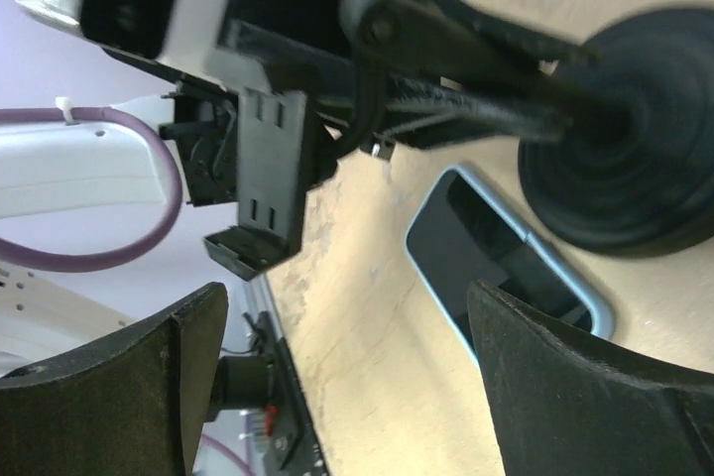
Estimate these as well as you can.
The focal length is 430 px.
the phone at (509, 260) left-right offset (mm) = right by 90
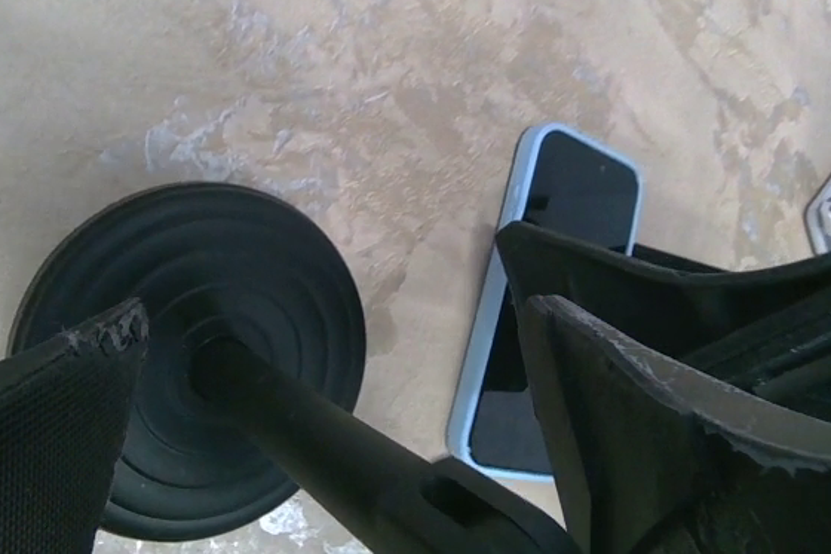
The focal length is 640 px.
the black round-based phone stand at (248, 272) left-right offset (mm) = left by 35
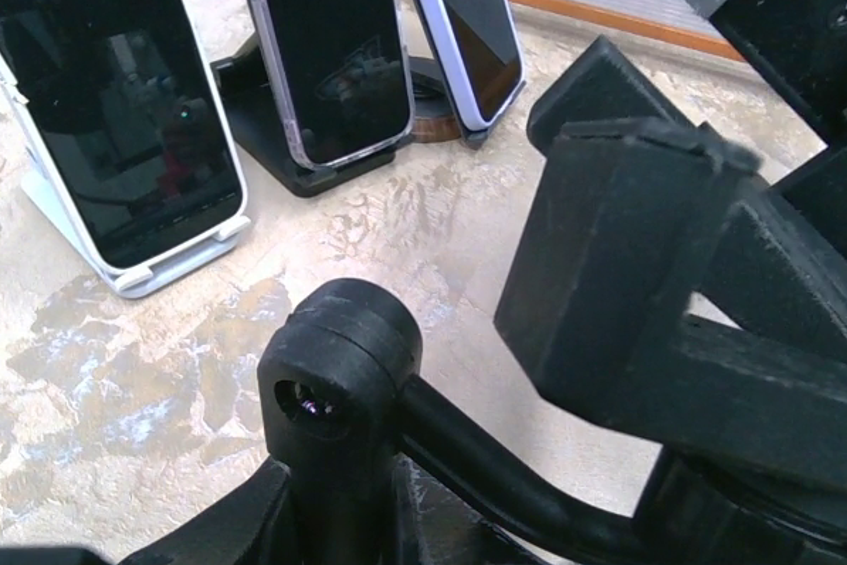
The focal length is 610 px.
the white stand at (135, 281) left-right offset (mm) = left by 101
